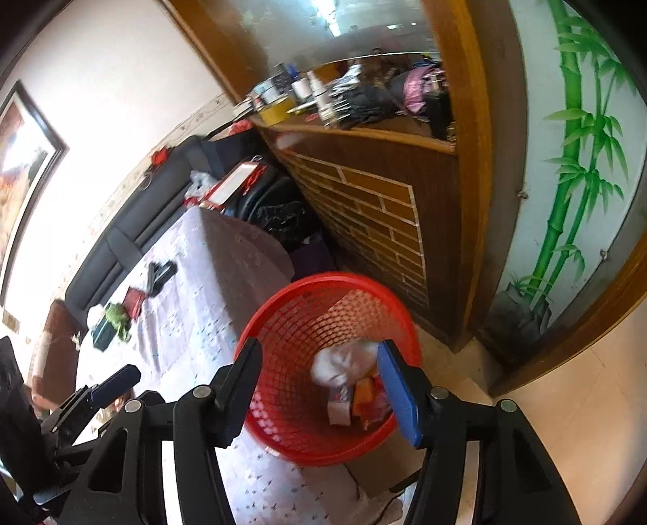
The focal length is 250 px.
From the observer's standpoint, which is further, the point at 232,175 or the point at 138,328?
the point at 232,175

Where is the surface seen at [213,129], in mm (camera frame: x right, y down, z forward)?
(-731, -1030, 1377)

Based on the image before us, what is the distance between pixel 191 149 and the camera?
1.250 metres

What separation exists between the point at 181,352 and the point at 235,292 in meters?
0.157

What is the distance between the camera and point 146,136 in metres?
1.189

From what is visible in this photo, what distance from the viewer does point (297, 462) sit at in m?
0.180

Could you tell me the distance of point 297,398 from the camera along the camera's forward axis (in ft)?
0.998

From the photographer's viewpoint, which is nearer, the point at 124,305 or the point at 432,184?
the point at 432,184

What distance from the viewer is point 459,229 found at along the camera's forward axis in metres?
0.374

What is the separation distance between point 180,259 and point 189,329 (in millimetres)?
233

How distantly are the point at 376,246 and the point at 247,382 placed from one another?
69.6cm

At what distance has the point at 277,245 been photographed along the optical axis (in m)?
1.001

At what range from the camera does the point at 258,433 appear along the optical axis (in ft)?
0.702

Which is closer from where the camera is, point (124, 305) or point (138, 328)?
point (138, 328)

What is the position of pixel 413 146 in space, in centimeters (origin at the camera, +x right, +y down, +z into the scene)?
(13.7, -19.2, 30.5)

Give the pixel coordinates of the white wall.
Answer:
[121,81]

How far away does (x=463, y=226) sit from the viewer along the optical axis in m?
0.351

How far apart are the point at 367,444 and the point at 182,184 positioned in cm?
161.7
